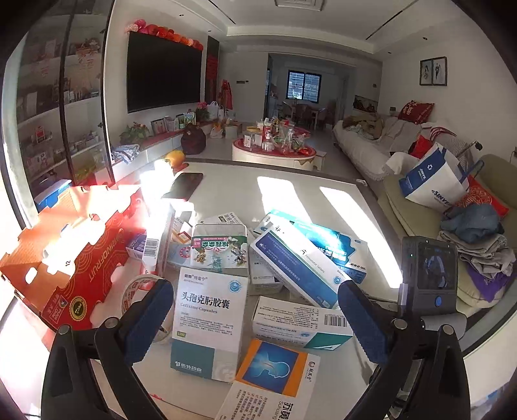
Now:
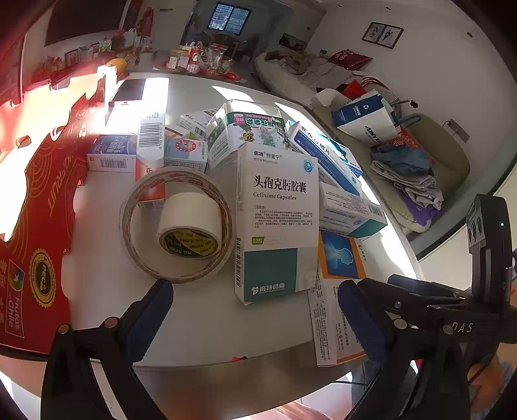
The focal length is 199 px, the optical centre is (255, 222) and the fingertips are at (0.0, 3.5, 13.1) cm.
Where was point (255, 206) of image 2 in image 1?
[181, 312]
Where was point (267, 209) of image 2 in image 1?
[190, 315]
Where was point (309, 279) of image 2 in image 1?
[226, 375]
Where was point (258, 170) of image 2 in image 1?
[186, 288]
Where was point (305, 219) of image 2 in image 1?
[225, 329]
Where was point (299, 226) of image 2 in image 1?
[217, 333]
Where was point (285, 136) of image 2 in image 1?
[239, 254]
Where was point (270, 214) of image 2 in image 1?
[192, 319]
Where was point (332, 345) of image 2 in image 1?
out of view
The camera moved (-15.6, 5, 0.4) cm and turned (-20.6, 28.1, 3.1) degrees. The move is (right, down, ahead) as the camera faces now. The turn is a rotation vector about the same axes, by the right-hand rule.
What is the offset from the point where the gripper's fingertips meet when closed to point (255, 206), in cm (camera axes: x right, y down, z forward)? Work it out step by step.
Match in image 1: (181, 312)
Lens distortion: large, but it mostly cancels out here
Corrected for the turn = (181, 312) rotated by (20.6, -28.1, -3.1) degrees = (55, 259)
Parallax in x = 55 - 255 = -200 px
Pixels from centre = 55 - 255 = -200 px
Depth = (focal length · move right - pixels from centre · move ahead) / parallax = (199 · (-15.6) - (-200) · 0.4) / (-200) = (-3104.4 - (-80)) / (-200) = -3024.4 / (-200) = 15.1 cm
Right of the camera = (x - centre x) · depth / focal length = (255 - 255) · 15.1 / 199 = 0.0 cm
Down from the camera = (y - centre y) · depth / focal length = (206 - 222) · 15.1 / 199 = -1.2 cm
From the fingertips = (right, down, depth) - fingertips = (0.0, -1.2, 15.1) - (0.0, 3.5, 13.1) = (0.0, -4.7, 2.0) cm
Would closing now pinch that exact spot? no
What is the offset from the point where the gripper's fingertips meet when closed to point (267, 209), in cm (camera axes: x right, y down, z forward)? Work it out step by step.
Match in image 1: (190, 315)
Lens distortion: large, but it mostly cancels out here
Corrected for the turn = (190, 315) rotated by (20.6, -28.1, -3.1) degrees = (71, 259)
Parallax in x = 71 - 267 = -196 px
Pixels from centre = 71 - 255 = -184 px
Depth = (focal length · move right - pixels from centre · move ahead) / parallax = (199 · (-15.6) - (-184) · 0.4) / (-196) = (-3104.4 - (-73.6)) / (-196) = -3030.8 / (-196) = 15.5 cm
Right of the camera = (x - centre x) · depth / focal length = (267 - 255) · 15.5 / 199 = 0.9 cm
Down from the camera = (y - centre y) · depth / focal length = (209 - 222) · 15.5 / 199 = -1.0 cm
From the fingertips = (right, down, depth) - fingertips = (0.9, -1.0, 15.5) - (0.0, 3.5, 13.1) = (0.9, -4.5, 2.4) cm
Would closing now pinch that exact spot? no
